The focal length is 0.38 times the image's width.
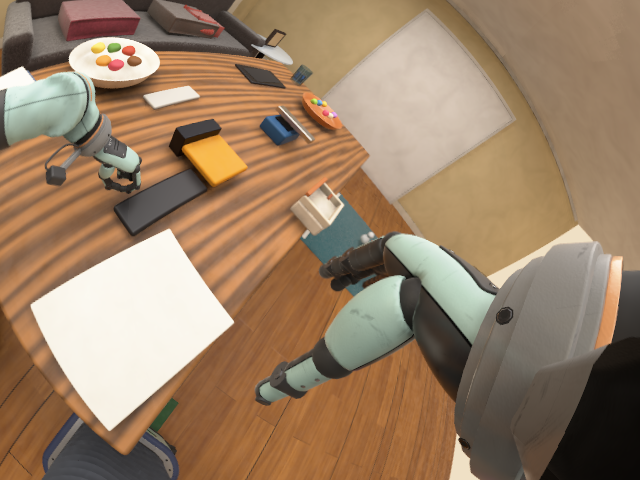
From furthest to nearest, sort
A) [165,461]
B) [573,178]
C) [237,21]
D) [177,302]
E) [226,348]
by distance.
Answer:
[573,178] → [237,21] → [226,348] → [165,461] → [177,302]

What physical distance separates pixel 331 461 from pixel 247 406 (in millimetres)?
672

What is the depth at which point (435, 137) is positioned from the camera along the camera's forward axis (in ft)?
9.31

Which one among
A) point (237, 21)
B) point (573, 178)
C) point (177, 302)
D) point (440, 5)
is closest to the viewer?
point (177, 302)

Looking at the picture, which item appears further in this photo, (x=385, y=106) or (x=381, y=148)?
(x=381, y=148)

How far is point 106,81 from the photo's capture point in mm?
321

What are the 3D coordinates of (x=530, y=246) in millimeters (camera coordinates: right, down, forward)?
(3517, 109, 3029)

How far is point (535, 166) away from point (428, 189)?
1774mm

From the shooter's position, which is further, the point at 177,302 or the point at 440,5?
the point at 440,5

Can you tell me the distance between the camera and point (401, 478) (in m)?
1.24

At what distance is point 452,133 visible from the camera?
271.6 cm

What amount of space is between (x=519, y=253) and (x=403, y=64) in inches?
136.24

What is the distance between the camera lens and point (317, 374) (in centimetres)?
8.7

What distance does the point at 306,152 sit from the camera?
0.86m

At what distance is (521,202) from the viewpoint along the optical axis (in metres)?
2.80

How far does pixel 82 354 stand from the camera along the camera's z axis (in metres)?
0.19

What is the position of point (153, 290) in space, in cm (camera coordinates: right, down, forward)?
(-25.3, 7.7, 30.8)

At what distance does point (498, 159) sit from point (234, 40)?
3.60 metres

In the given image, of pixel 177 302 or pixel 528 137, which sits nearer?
pixel 177 302

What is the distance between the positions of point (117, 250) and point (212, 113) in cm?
49.5

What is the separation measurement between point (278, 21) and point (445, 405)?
18.802 ft

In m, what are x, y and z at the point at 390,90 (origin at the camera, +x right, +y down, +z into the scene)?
(0.933, -1.978, 2.732)

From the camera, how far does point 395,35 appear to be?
2.28 metres
